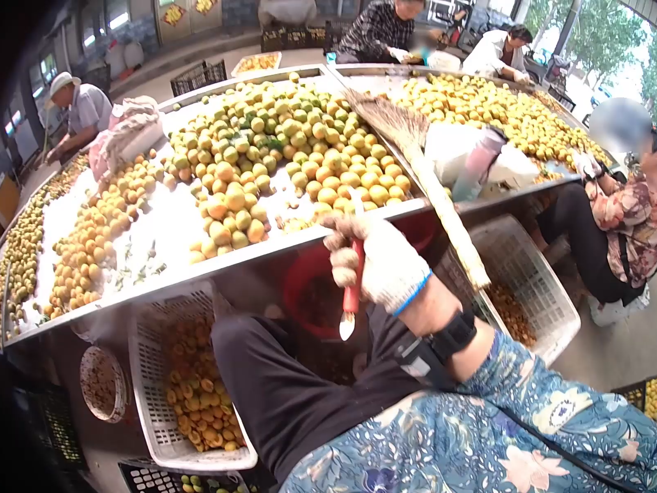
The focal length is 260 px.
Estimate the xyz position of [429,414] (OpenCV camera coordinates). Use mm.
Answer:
(96, 175, 205)

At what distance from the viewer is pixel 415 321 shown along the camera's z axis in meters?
0.259

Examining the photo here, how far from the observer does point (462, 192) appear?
0.591 metres

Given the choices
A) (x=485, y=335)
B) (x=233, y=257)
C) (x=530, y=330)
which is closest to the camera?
(x=485, y=335)

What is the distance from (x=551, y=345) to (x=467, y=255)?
0.584 metres

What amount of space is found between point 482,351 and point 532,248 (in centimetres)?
75.1

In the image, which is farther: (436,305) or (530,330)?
(530,330)

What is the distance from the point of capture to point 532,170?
0.505 metres

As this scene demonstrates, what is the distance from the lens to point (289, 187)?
650mm

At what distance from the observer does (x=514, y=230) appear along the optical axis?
2.473 feet

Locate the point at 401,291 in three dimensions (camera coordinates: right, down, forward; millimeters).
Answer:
(75, 47, 253)

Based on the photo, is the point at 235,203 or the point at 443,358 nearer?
the point at 443,358

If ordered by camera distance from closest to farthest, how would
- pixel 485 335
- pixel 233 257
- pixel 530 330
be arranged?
pixel 485 335 → pixel 233 257 → pixel 530 330

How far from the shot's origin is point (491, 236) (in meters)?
0.819

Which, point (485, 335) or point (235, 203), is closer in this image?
point (485, 335)

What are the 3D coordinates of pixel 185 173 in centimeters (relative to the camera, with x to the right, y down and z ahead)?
(-45.4, -22.0, 67.9)

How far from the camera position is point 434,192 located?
545mm

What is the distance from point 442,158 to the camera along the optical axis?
2.070ft

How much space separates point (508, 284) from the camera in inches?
34.10

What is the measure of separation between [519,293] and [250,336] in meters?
0.983

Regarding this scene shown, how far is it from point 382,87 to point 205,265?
1.040m

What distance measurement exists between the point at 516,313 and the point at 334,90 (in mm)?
1171

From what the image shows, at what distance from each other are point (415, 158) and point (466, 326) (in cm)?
50.4
